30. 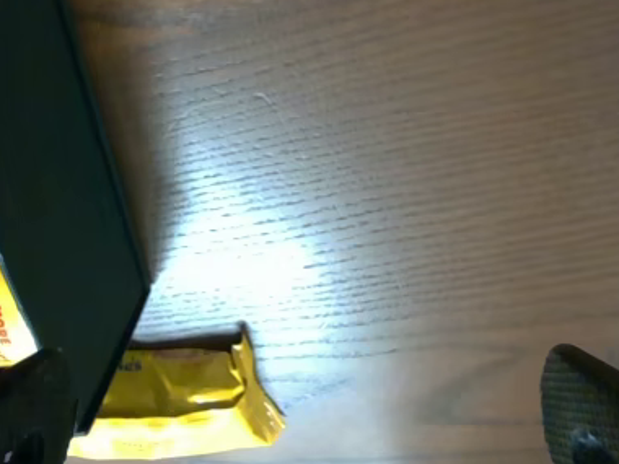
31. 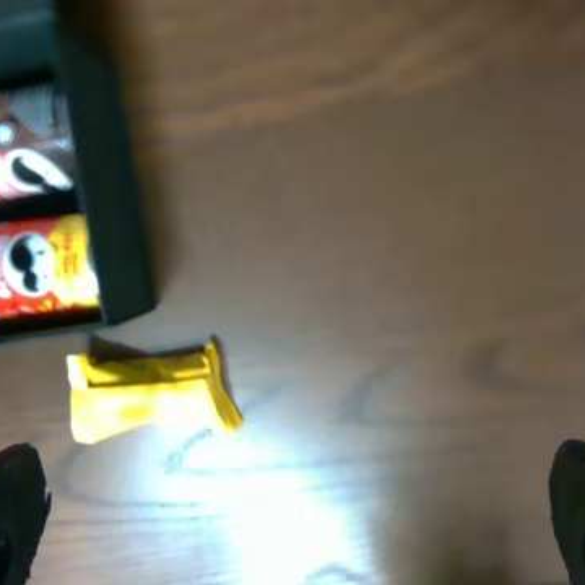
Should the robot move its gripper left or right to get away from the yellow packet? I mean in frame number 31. right
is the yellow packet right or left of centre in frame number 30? left
